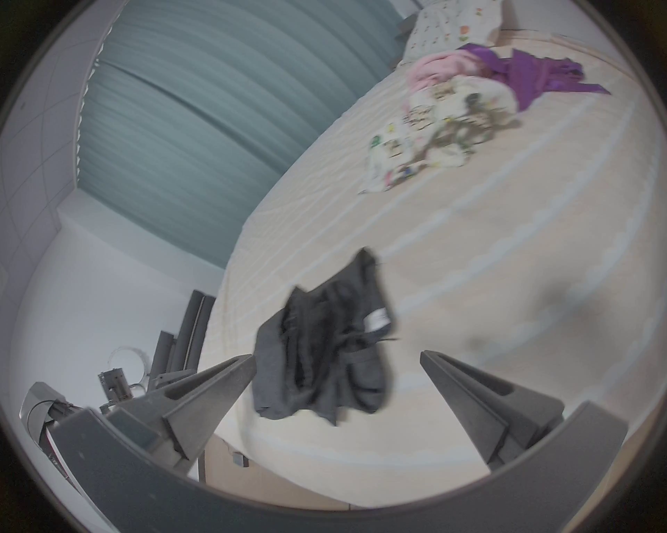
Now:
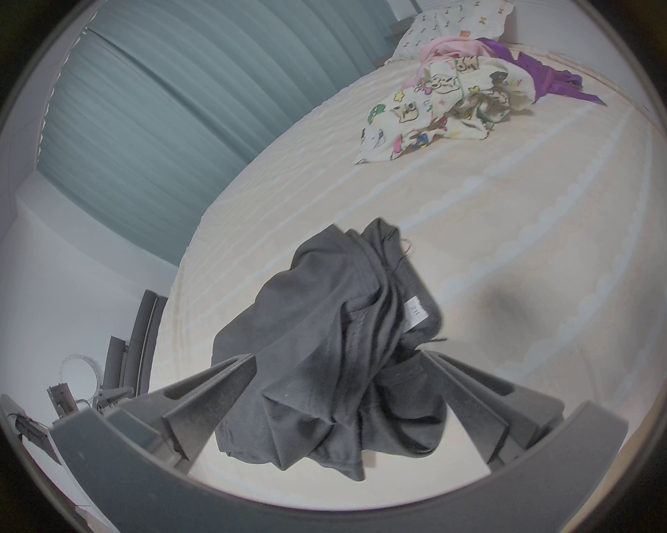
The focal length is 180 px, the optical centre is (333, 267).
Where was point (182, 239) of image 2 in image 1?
[225, 244]
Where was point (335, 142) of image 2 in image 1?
[348, 166]
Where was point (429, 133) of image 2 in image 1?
[414, 165]
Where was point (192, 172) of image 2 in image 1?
[230, 185]
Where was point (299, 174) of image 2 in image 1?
[320, 197]
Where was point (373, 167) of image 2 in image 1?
[372, 197]
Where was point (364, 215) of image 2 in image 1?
[360, 243]
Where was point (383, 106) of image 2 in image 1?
[378, 138]
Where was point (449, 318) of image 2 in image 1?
[403, 324]
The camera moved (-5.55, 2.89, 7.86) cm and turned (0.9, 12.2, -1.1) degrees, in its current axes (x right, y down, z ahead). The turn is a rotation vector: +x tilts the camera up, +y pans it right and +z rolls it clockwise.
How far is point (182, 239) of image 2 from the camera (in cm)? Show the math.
Same point in image 1: (225, 244)
Lens distortion: too large to triangulate
Estimated depth: about 164.7 cm
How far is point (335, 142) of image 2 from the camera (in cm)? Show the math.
Same point in image 1: (348, 166)
Lens distortion: too large to triangulate
Estimated depth: about 37.7 cm
